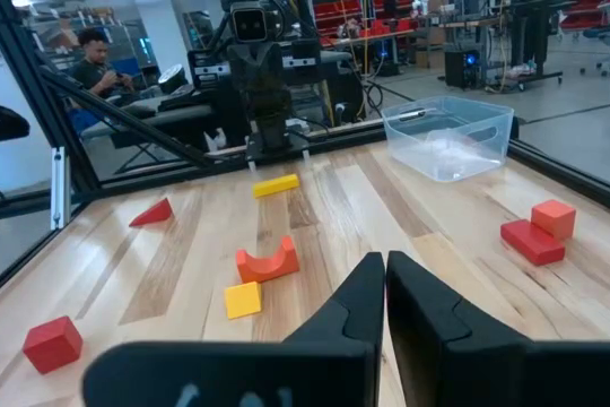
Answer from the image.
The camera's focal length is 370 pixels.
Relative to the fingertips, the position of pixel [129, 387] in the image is lower.
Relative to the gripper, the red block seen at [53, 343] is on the left.
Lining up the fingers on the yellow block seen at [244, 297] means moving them 11 centimeters to the left and 15 centimeters down.
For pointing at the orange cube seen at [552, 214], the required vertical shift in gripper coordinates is down.
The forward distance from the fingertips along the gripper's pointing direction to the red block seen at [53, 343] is 15 centimeters.
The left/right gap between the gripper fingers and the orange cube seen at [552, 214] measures 19 centimeters to the right.
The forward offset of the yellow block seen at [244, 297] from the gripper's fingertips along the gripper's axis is 20 centimeters.
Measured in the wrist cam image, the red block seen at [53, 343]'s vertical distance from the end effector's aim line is 16 centimeters down.
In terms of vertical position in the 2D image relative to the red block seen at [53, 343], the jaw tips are further up.
